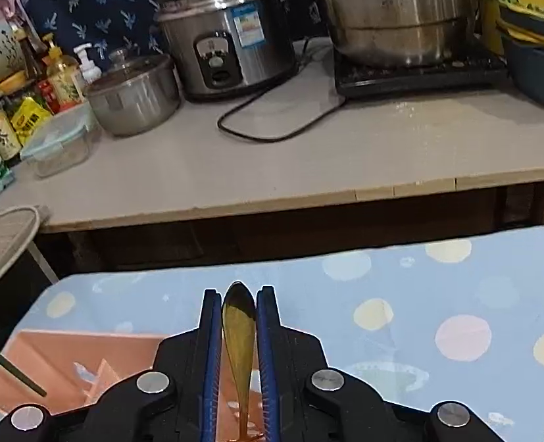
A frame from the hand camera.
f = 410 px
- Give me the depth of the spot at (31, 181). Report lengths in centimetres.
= 69.5
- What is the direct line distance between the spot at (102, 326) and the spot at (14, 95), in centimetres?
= 66.9
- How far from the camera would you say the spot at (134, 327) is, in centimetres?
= 40.0
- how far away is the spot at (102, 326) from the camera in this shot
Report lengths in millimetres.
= 410
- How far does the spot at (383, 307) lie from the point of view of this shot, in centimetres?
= 34.8
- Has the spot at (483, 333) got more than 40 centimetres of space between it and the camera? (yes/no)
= no
